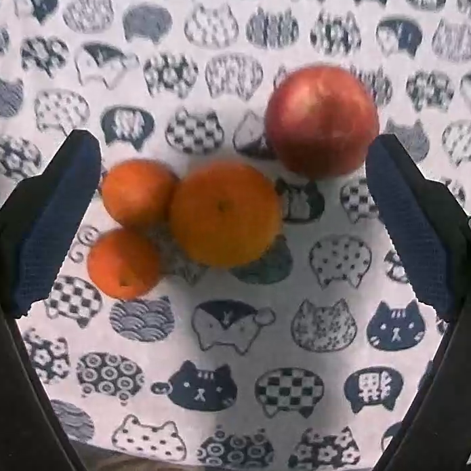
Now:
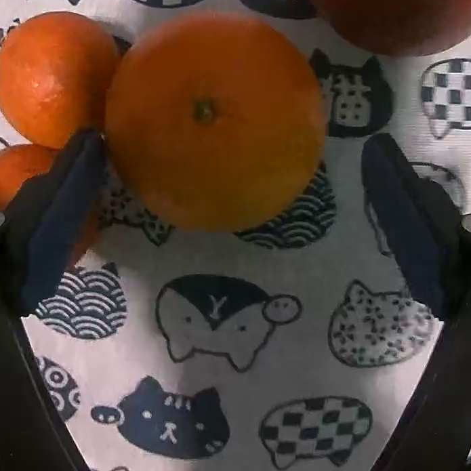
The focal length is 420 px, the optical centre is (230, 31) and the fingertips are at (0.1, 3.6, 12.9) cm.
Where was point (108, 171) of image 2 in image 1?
[164, 246]
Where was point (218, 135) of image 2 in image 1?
[230, 217]
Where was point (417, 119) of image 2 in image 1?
[339, 212]
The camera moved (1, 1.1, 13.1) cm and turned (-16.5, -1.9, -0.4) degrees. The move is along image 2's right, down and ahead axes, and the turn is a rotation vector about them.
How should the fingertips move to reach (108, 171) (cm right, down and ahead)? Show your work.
Match in image 1: (164, 246)
Lens distortion: noticeable, but triangulation still works here
With the camera's turn undone = (164, 246) rotated by (16.5, 1.9, 0.4) degrees = (183, 109)
Disparity in x = 183 - 108 = 75 px
Pixels from centre = 183 - 230 = -47 px
Depth = (focal length · move right - pixels from centre · move ahead) / disparity = (420 · 1 - (-47) · 13.1) / 75 = (420 - (-615.7)) / 75 = 1035.7 / 75 = 13.8 cm
Right of the camera ≈ -4.3 cm
Down from the camera ≈ 5.0 cm
Offset = (right, down, depth) - fingertips = (-4.3, 5.0, 13.8) - (0.1, 3.6, 12.9) = (-4.4, 1.4, 0.9) cm
If I closed now, would that point be between the fingertips? maybe
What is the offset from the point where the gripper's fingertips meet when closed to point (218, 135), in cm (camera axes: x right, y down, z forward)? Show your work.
Match in image 1: (230, 217)
Lens distortion: too large to triangulate
Estimated depth ≈ 9.8 cm
Right of the camera = (x - centre x) · depth / focal length = (218 - 230) · 9.8 / 420 = -0.3 cm
Down from the camera = (y - centre y) · depth / focal length = (135 - 31) · 9.8 / 420 = 2.4 cm
Offset = (right, down, depth) - fingertips = (-0.3, 2.4, 9.8) - (0.1, 3.6, 12.9) = (-0.4, -1.2, -3.1) cm
If I closed now, would that point be between the fingertips? no
